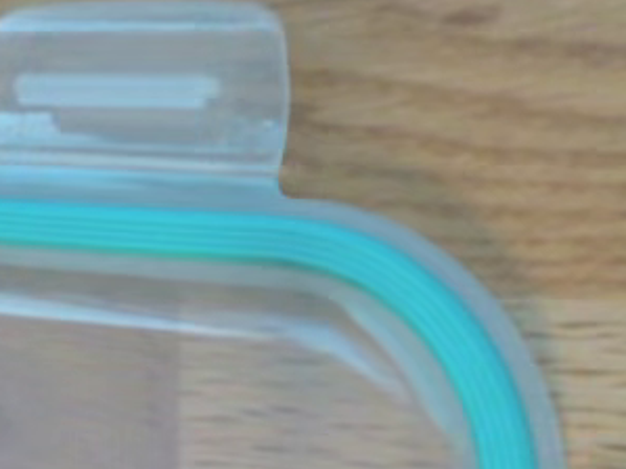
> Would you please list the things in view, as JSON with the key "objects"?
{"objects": ["clear lid with a turquoise seal", "wood-grain surface"]}
> How far from the lid located at 151,449 is the surface at 40,388 (metres)?
About 0.020 meters
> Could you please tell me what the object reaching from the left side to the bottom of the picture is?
It is a clear plastic container lid with a locking flap.
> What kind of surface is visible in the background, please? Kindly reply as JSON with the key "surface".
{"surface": "wood-grain surface"}
> I'm wondering how far the surface at 132,438 is from the surface at 143,103. Measure in metres.
About 0.048 meters
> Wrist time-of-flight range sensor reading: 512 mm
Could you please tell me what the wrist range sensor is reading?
512 mm
